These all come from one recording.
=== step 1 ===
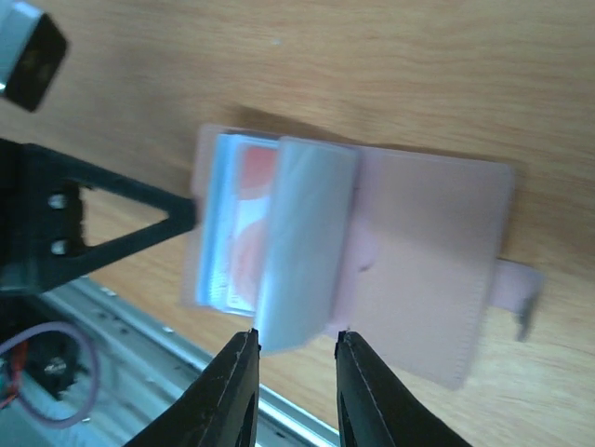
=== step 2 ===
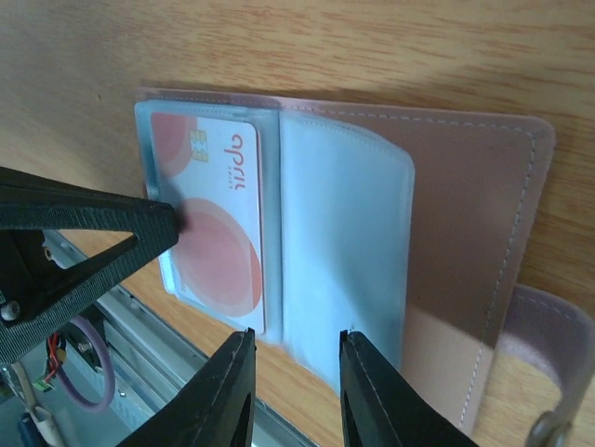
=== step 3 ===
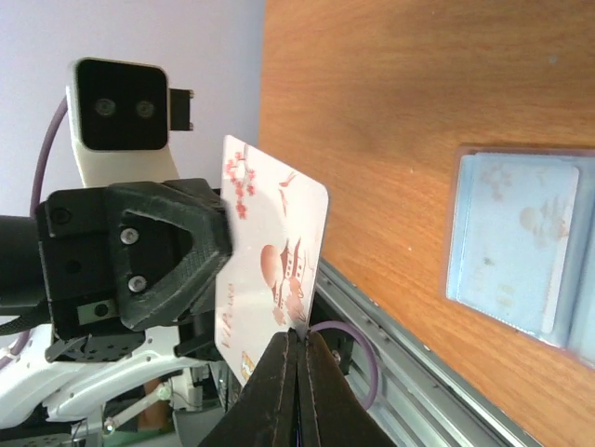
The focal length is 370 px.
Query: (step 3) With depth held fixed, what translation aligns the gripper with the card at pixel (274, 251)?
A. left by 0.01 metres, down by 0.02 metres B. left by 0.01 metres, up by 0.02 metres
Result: B
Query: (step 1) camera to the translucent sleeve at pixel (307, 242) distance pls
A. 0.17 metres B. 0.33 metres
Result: A
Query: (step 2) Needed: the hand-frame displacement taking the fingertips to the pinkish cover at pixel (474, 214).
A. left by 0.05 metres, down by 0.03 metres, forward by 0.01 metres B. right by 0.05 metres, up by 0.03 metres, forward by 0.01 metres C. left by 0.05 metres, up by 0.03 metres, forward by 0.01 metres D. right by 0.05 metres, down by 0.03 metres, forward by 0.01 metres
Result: B
